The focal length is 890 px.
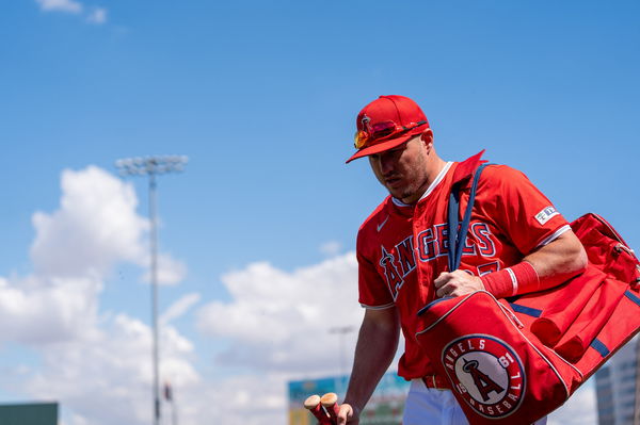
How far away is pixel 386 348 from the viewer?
14.2ft

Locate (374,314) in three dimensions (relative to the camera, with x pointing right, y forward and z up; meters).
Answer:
(0.27, 4.35, -0.50)

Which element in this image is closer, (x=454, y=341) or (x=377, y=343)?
(x=454, y=341)

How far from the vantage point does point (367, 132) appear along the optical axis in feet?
12.5

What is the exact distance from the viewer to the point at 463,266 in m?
3.60

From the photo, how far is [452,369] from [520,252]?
0.74 m

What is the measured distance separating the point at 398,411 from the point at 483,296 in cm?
5957

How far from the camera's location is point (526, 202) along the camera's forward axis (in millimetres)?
3547

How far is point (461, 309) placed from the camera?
3.10m

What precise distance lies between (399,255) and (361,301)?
1.79ft

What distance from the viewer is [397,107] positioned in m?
3.83

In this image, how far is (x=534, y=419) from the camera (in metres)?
3.11

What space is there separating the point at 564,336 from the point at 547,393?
0.84 feet

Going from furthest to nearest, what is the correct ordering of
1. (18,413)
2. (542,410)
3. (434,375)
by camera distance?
(18,413), (434,375), (542,410)

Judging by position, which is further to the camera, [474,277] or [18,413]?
[18,413]

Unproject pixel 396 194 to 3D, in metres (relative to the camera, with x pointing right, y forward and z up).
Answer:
(0.33, 3.82, 0.08)

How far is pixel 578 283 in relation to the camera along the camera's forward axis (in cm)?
345

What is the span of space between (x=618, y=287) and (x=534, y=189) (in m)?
0.51

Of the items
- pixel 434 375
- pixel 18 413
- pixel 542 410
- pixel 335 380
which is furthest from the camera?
pixel 335 380

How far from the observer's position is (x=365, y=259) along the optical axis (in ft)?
14.1

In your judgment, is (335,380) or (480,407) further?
(335,380)

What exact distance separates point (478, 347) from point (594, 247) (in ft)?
2.82

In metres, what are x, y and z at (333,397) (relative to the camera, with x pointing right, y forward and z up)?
(0.05, 3.63, -0.76)
